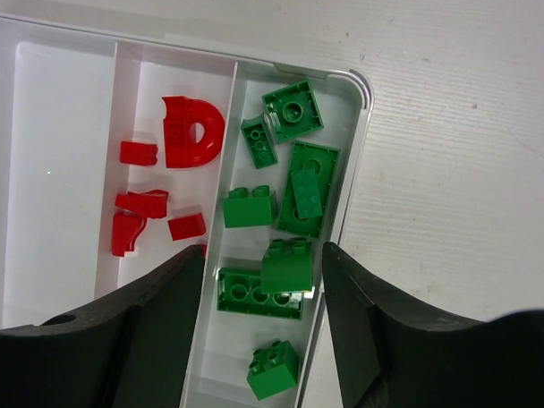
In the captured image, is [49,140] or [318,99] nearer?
[318,99]

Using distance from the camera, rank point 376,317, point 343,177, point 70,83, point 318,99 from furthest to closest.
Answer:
point 70,83
point 318,99
point 343,177
point 376,317

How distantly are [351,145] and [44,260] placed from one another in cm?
26.3

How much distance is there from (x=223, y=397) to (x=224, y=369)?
0.088 feet

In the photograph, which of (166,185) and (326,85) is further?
(166,185)

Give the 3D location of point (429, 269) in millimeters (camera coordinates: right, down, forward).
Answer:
(118, 49, 262)

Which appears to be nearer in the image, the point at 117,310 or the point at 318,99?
the point at 117,310

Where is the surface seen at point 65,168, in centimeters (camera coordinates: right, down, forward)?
(-16.2, -2.8, 27.7)

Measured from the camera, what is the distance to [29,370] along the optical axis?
1.94 inches

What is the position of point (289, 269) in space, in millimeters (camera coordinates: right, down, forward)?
(11, 41, 222)

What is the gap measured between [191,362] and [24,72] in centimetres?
25.7

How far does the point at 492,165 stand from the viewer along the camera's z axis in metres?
0.25

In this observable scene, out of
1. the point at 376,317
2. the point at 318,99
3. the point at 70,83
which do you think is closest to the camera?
the point at 376,317

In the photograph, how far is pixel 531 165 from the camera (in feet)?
0.80

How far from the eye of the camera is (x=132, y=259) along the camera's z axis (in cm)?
28.1

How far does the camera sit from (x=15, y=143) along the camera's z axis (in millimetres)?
279

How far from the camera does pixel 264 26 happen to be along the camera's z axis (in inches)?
9.81

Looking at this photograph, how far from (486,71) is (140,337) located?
10.48 inches

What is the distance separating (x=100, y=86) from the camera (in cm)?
26.3

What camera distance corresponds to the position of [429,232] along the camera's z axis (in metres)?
0.26

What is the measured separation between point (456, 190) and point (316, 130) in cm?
11.5

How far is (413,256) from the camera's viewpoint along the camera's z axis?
26.2 centimetres

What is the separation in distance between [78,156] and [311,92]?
0.611 feet
